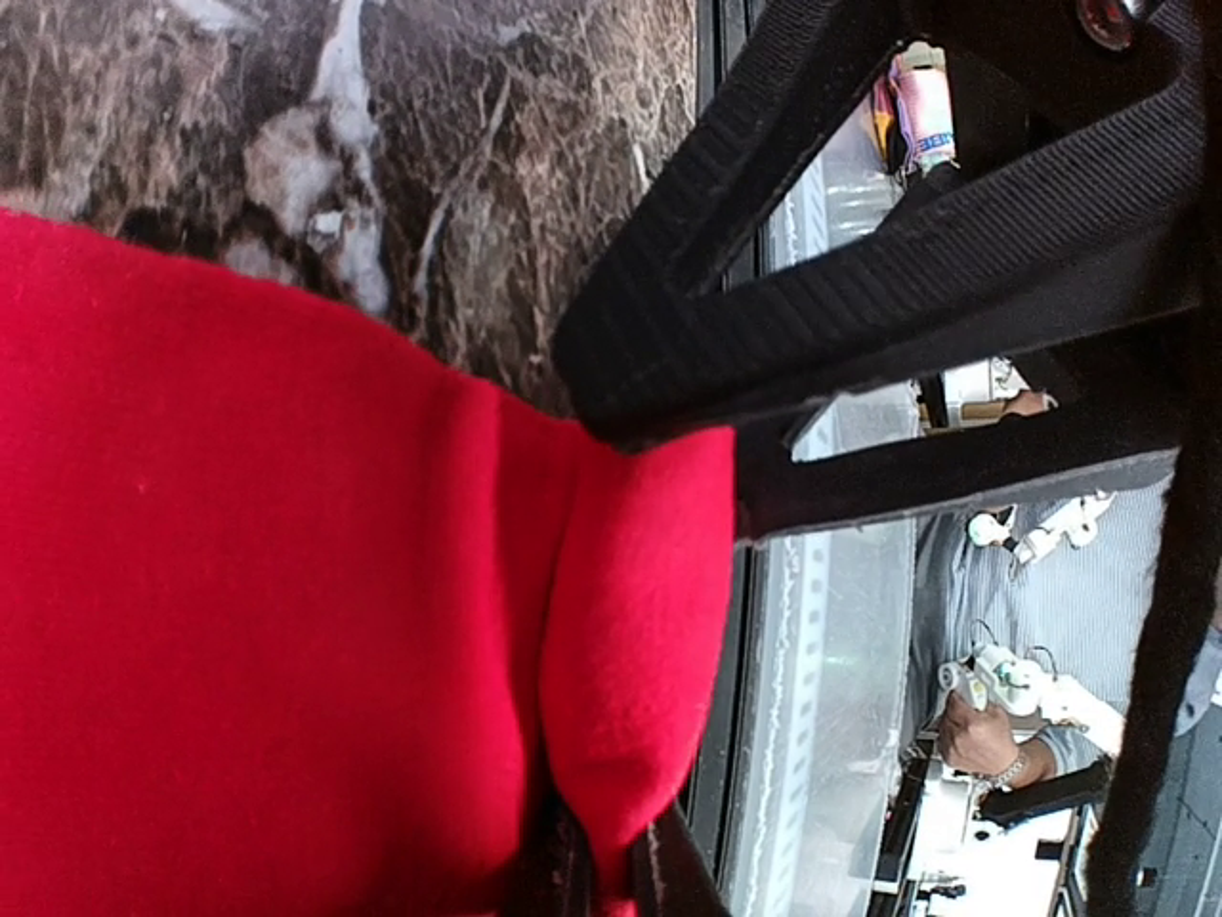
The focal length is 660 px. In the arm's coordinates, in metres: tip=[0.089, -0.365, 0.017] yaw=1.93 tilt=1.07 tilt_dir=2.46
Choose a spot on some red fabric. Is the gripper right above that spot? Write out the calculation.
Red fabric: pixel (333, 597)
Spot straight below the gripper: (592, 798)
Error right in the image ≈ -0.043 m
Error up in the image ≈ 0.037 m
Image right, in the arm's axes = (cos(yaw), sin(yaw)) = (cos(1.93), sin(1.93)) = (-0.352, 0.936)
Image up, in the arm's axes = (-sin(yaw), cos(yaw)) = (-0.936, -0.352)
Move = error right * image right + error up * image up = -0.043 * (-0.352, 0.936) + 0.037 * (-0.936, -0.352) = (-0.019, -0.053) m
Goal = tip + move = (0.089, -0.365) + (-0.019, -0.053) = (0.070, -0.418) m
Distance to move = sqrt((-0.019)^2 + (-0.053)^2) = 0.056 m
Lined up (within 0.02 m)? 0.056 >= 0.02, so no
